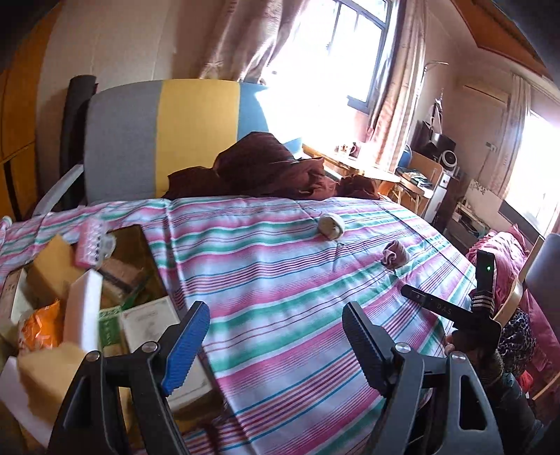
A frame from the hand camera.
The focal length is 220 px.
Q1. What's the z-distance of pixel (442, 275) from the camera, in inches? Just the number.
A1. 17

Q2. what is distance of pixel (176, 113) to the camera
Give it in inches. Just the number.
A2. 29

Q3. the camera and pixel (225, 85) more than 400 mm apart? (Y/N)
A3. Y.

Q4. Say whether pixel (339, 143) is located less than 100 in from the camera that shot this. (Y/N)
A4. Y.

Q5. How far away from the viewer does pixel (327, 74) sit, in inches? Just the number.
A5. 47

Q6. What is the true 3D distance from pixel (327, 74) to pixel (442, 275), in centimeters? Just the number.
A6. 154

